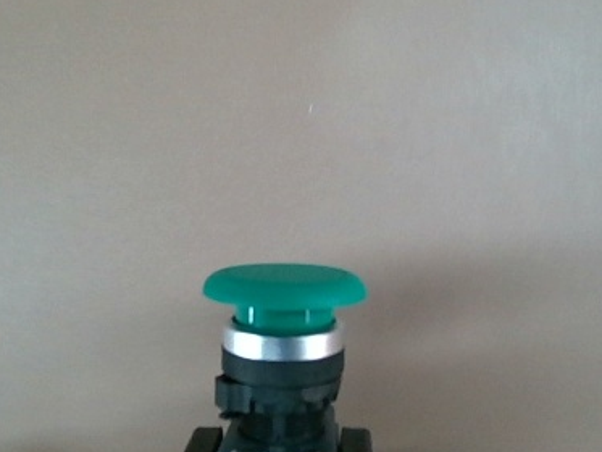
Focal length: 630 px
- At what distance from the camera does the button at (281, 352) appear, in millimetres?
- It's about 138 millimetres away.
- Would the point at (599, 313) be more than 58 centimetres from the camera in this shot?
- No
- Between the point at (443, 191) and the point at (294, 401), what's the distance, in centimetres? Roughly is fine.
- Roughly 20 centimetres in a straight line.
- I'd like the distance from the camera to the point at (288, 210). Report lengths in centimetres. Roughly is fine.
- I'd estimate 34 centimetres.
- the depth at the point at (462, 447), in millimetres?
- Approximately 321 millimetres.
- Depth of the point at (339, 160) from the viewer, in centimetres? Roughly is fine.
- Its depth is about 33 centimetres.
